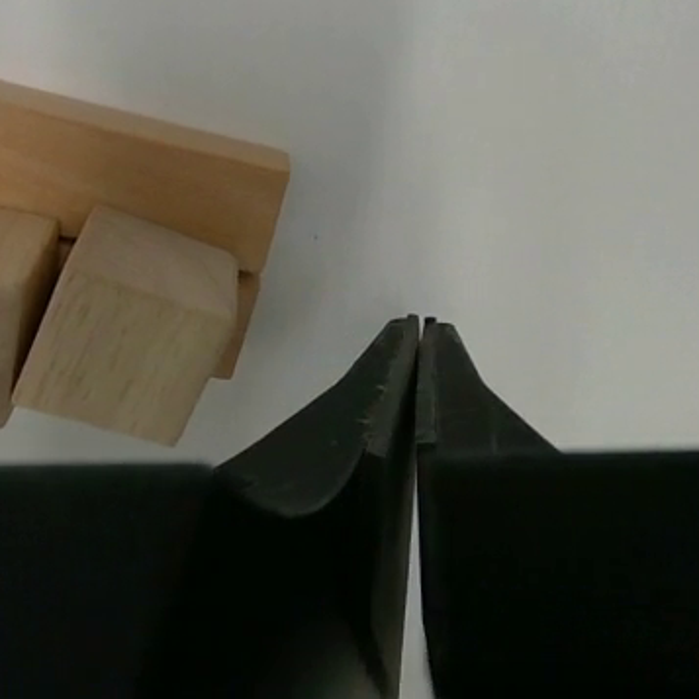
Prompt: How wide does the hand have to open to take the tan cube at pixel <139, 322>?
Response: 0.029 meters.

